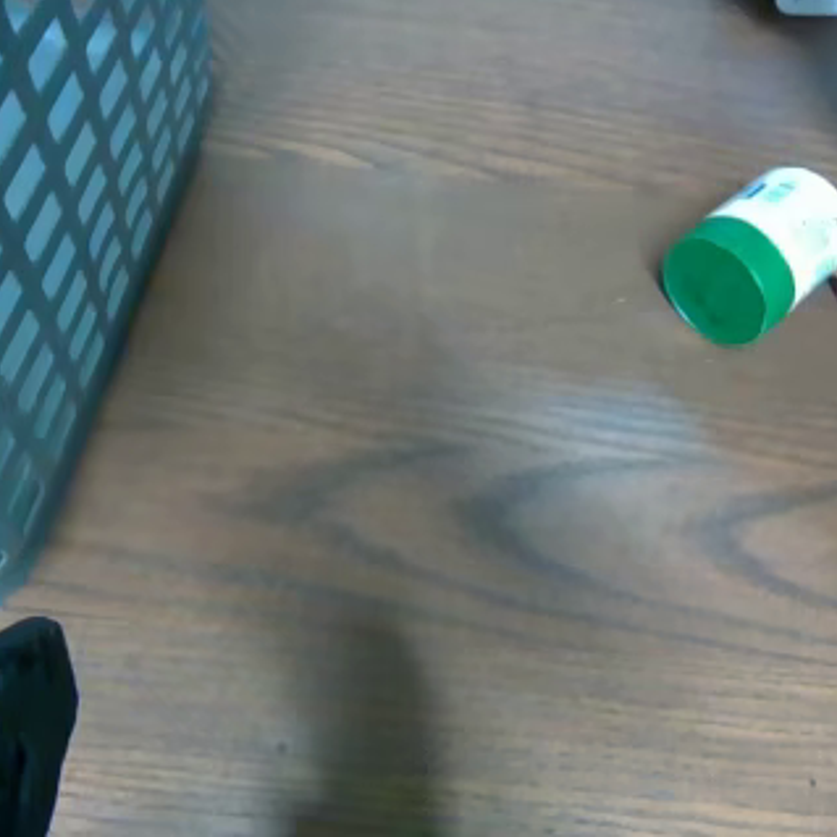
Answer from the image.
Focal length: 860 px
Query: What is the longest dimension of the bottle @ column 770, row 245, in centimeters?
Result: approximately 10.1 centimetres
Query: Quick check: the bottle @ column 770, row 245 wider than 2.6 centimetres? Yes or no?
Result: yes
